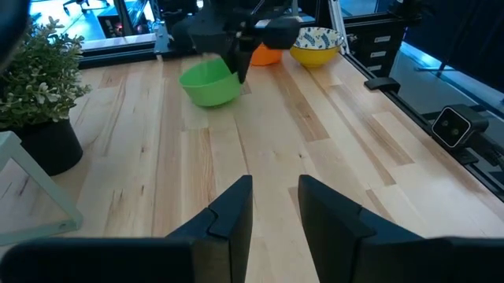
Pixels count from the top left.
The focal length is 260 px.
[INFO] fingers to the green mini bowl at (210, 85) forward along the gripper's pointing direction (inches): 13
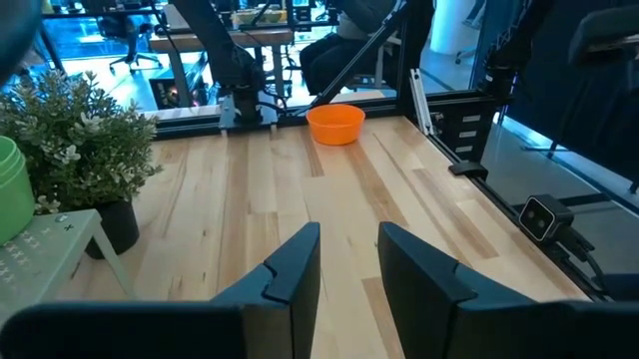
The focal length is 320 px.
[INFO] fingers to the green mini bowl at (16, 193) forward along the gripper's pointing direction (inches): 5
